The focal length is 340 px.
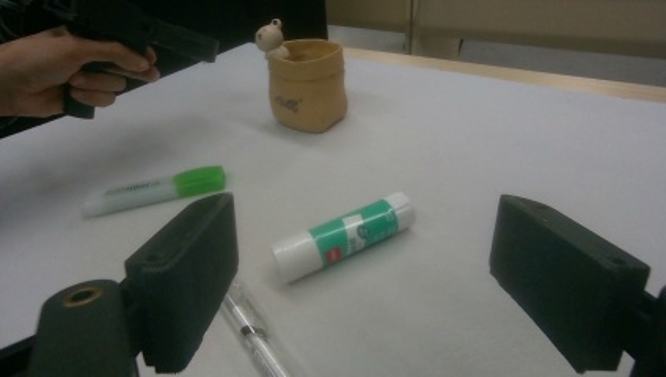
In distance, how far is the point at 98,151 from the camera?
0.379m

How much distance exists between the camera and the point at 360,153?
1.063ft

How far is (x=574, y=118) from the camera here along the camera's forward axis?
33.2 cm

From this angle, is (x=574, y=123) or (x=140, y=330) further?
(x=574, y=123)

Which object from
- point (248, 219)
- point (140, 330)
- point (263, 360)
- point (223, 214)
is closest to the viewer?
point (140, 330)

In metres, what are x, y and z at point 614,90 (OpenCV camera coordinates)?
(0.343, -0.119, 0.412)

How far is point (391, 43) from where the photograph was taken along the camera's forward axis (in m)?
2.434

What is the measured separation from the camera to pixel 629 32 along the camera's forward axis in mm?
1244

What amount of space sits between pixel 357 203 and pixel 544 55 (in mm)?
2392

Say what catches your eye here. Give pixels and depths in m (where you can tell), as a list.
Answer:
- green-labelled glue stick (343, 236): 0.213 m
- clear pen (252, 330)

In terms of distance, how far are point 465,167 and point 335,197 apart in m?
0.114

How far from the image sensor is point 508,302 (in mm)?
191

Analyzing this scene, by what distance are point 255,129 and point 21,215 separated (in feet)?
0.738

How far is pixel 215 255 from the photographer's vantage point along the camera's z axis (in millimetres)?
83

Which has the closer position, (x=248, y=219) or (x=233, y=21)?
(x=248, y=219)

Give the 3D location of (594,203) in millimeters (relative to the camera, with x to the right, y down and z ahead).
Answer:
(187, 11, 242)

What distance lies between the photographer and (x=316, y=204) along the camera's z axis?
27.3cm

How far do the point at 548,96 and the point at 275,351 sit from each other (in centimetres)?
38.0
